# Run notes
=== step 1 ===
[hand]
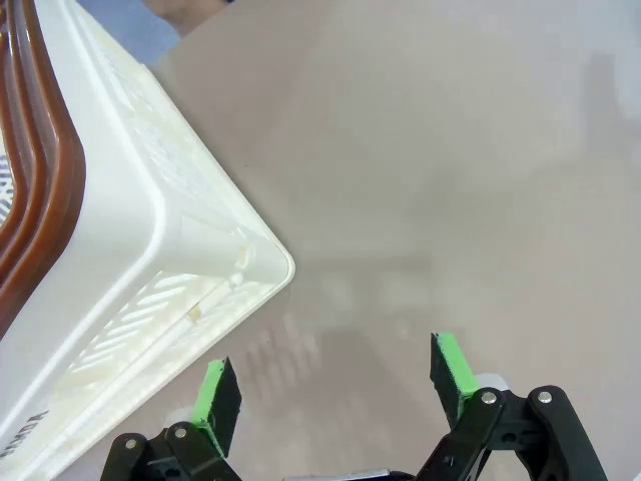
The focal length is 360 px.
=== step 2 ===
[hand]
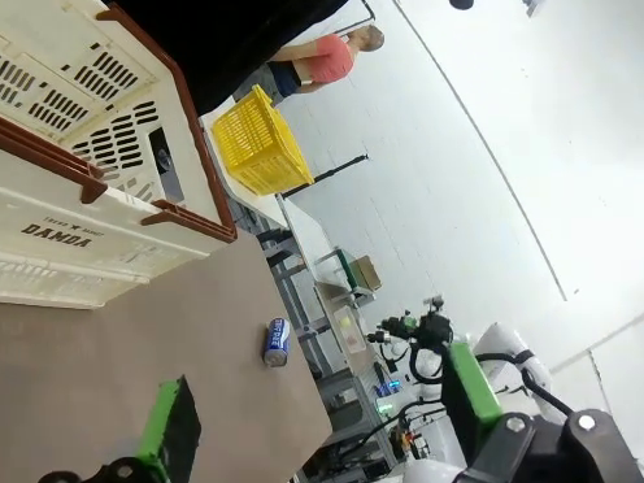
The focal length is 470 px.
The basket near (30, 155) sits 0.22 m from the camera.
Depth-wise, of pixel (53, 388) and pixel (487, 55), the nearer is pixel (53, 388).
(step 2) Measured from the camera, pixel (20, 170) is 0.23 m away.
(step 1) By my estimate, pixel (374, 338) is 0.24 m from the camera.
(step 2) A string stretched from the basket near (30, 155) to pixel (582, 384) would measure 4.66 m.
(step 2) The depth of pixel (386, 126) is 4.23 m.
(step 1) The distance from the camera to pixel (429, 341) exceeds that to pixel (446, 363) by 0.12 m.
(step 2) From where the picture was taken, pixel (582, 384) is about 3.82 m away.
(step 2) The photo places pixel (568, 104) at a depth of 3.75 m.
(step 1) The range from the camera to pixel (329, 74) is 0.27 m.
